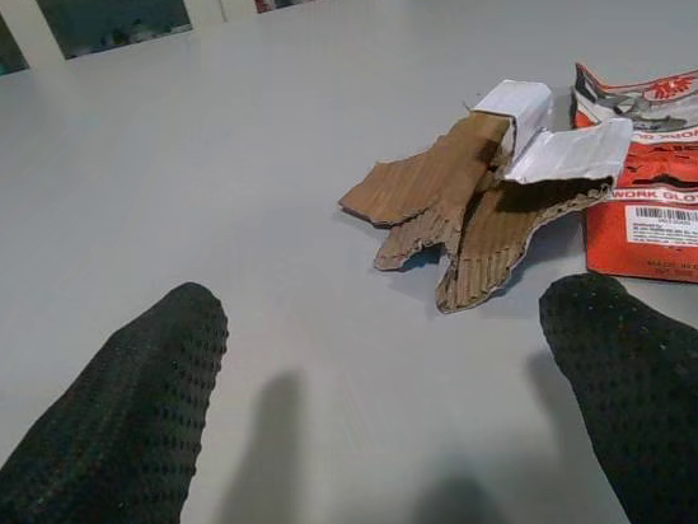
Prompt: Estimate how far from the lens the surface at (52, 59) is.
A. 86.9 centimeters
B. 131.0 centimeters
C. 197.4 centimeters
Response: A

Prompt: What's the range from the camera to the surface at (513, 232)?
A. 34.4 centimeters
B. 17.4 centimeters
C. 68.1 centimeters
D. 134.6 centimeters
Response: B

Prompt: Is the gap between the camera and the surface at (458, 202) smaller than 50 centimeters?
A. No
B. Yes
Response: B

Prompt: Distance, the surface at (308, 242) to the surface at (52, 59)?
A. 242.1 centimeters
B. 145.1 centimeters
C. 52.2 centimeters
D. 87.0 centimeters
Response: D

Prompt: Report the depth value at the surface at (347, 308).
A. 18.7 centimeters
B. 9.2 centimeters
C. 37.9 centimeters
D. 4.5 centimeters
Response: A

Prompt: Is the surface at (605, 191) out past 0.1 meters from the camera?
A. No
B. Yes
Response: B

